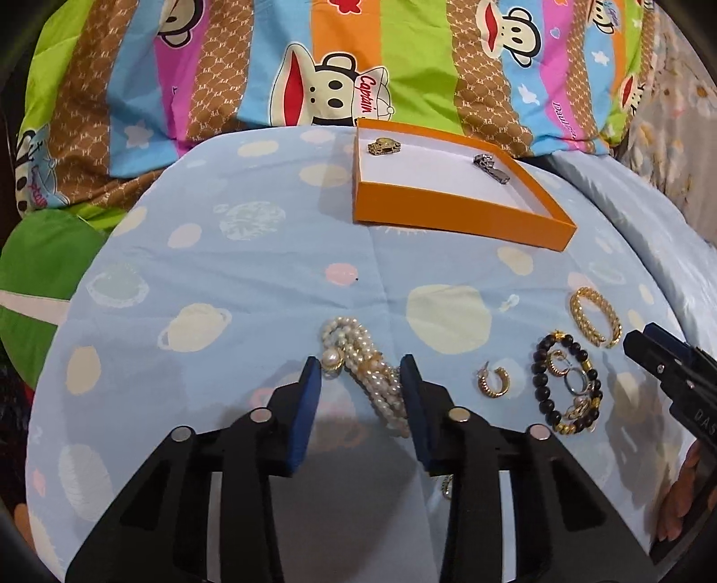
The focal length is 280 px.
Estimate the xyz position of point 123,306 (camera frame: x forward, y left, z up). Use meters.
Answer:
(0.133, 0.155, -0.010)

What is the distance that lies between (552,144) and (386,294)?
549 mm

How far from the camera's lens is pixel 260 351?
5.10 inches

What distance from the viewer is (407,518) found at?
0.085 meters

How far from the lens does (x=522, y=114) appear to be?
413 mm

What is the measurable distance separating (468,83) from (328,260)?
49.8 cm

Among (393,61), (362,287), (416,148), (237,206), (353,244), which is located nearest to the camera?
(362,287)

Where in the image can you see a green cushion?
(41,256)

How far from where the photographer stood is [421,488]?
0.094m

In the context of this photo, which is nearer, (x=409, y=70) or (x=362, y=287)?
(x=362, y=287)

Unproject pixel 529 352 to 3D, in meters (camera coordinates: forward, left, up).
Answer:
(0.141, -0.104, -0.037)

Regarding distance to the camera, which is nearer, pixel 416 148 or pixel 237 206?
pixel 237 206

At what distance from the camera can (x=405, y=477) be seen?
0.097 meters

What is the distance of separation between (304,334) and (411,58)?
51.7cm

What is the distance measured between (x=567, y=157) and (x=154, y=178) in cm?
78.6

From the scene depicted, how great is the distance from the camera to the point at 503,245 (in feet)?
0.669

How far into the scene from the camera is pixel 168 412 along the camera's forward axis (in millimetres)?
101

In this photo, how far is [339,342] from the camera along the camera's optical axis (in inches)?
5.34
